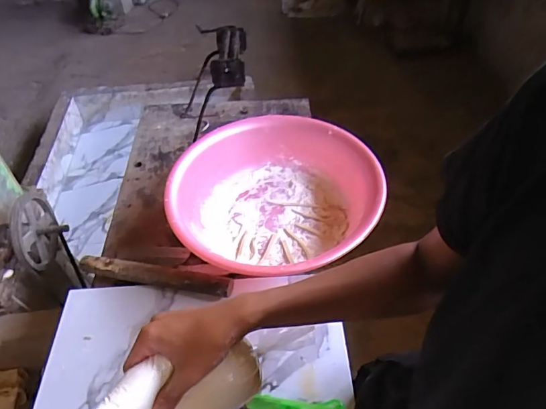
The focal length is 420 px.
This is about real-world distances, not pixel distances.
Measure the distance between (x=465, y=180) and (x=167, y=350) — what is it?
1.042 feet

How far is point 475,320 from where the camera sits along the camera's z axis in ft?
1.014

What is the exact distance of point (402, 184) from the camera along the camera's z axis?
7.197ft

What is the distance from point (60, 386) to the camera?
67.9 cm

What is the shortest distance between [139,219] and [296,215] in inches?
13.49

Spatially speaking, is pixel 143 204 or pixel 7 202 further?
pixel 7 202

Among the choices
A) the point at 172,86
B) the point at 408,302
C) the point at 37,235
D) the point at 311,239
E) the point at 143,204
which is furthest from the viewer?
the point at 172,86

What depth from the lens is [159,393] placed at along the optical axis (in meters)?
0.410

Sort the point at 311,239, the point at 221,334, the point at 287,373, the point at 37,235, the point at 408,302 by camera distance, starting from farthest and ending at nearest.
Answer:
1. the point at 37,235
2. the point at 311,239
3. the point at 287,373
4. the point at 408,302
5. the point at 221,334

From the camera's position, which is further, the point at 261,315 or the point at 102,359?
the point at 102,359

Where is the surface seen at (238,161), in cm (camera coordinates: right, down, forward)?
(-7.9, -10.0, 96.5)

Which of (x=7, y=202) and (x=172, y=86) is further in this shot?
(x=172, y=86)

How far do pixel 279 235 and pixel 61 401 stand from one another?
1.552ft

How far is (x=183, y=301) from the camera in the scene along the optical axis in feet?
2.540

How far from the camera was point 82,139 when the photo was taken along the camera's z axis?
2.488 meters

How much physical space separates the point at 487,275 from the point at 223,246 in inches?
24.04

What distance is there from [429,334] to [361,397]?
20.7 centimetres

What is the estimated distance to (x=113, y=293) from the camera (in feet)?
2.584

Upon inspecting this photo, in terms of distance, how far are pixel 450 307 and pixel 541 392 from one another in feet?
0.465

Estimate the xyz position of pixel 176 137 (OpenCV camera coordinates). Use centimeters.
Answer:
(-26.1, -18.3, 113.8)

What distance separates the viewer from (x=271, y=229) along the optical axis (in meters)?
0.884

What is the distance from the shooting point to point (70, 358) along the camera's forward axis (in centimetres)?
70.8

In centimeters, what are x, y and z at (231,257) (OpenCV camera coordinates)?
(-8.2, 10.5, 83.6)
